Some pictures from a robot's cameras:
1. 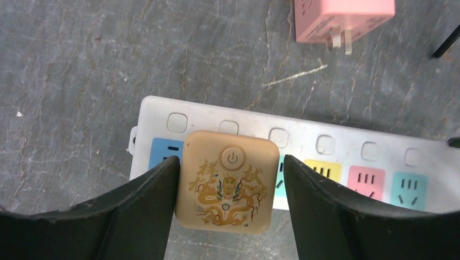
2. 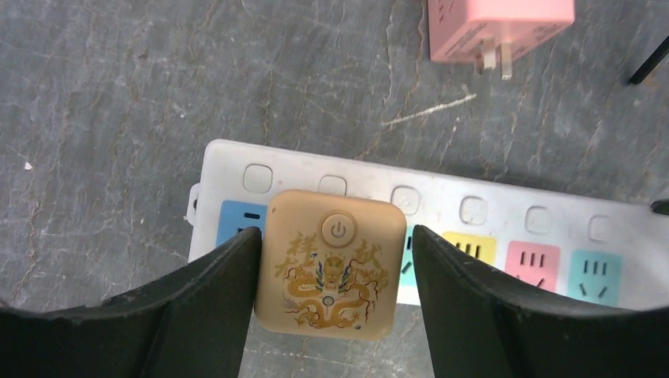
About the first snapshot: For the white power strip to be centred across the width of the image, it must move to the left.
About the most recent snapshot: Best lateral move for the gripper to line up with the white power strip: right.
